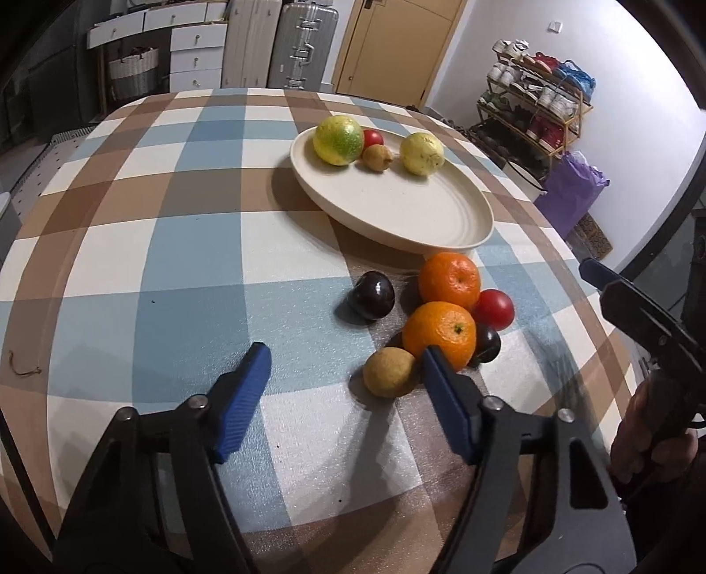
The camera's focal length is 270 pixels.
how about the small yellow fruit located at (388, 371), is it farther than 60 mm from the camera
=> Yep
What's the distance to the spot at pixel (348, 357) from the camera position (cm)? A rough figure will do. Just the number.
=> 14
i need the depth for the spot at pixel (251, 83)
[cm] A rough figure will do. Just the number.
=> 131
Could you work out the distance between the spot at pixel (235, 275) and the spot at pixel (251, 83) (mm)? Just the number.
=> 1747
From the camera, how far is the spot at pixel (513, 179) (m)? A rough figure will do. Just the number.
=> 1.05
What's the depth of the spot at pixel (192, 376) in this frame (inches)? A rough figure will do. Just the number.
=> 4
